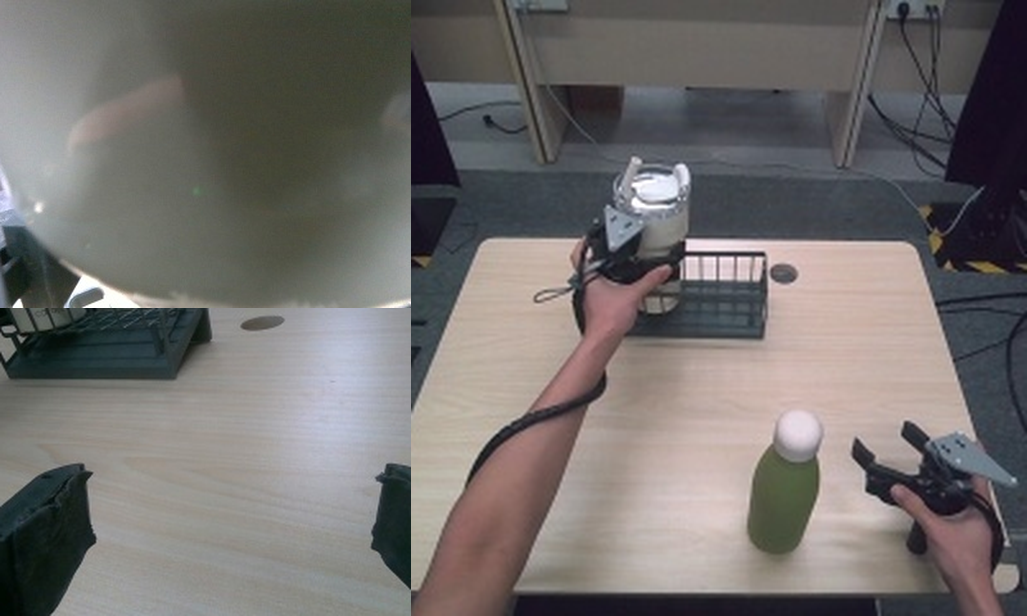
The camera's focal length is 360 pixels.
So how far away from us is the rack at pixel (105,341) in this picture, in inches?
~14.5 inches
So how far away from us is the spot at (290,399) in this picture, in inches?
~10.5 inches
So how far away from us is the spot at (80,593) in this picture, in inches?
~6.4 inches
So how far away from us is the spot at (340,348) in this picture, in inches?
~12.8 inches
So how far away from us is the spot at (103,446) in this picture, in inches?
~10.2 inches
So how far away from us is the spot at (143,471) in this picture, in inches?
~9.0 inches
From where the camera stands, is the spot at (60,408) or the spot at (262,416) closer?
The spot at (262,416)
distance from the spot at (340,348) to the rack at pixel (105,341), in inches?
~9.1 inches
